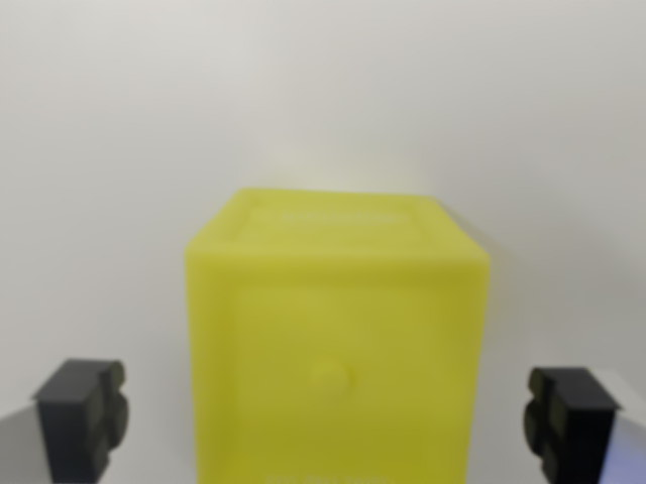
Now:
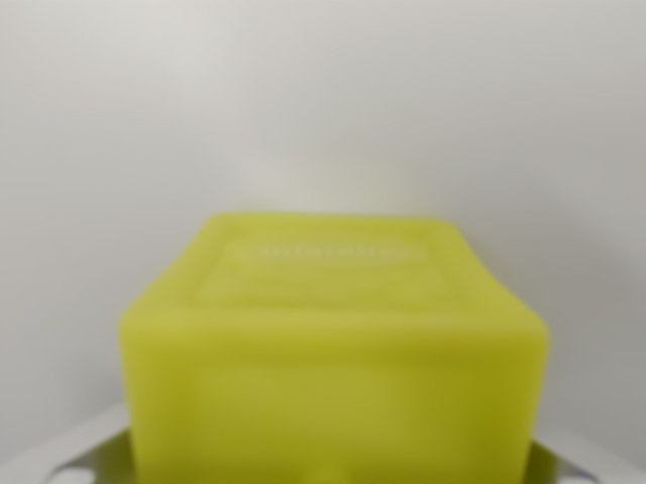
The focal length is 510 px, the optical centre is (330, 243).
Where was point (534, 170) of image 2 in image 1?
[501, 155]
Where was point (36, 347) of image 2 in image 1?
[82, 308]
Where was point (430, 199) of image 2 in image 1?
[415, 180]
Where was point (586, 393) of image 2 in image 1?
[550, 346]
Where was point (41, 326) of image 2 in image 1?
[87, 290]
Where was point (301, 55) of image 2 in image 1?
[306, 60]
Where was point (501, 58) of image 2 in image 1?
[472, 62]
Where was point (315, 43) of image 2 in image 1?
[318, 50]
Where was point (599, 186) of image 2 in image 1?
[555, 168]
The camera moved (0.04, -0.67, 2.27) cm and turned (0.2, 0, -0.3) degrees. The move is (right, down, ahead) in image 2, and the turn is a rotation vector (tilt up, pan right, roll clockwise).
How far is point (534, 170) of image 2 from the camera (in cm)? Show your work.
Same point in image 1: (501, 155)
Lens distortion: small
With the camera's turn undone = (501, 155) rotated by (-0.2, 0, 0.3) degrees = (501, 158)
Shift in x = 501 - 534 = -33 px
Pixels from centre = 501 - 330 = 171 px
Depth = (focal length · move right - pixels from centre · move ahead) / shift = (510 · 0.04 - 171 · 2.27) / (-33) = (20.4 - 388.17) / (-33) = -367.77 / (-33) = 11.1 cm
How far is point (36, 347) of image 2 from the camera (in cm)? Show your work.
Same point in image 1: (82, 308)
Lens distortion: small
With the camera's turn undone = (82, 308) rotated by (-0.2, 0, 0.3) degrees = (82, 309)
Shift in x = 82 - 36 = 46 px
Pixels from centre = 82 - 330 = -248 px
Depth = (focal length · move right - pixels from centre · move ahead) / shift = (510 · 0.04 - (-248) · 2.27) / 46 = (20.4 - (-562.96)) / 46 = 583.36 / 46 = 12.7 cm
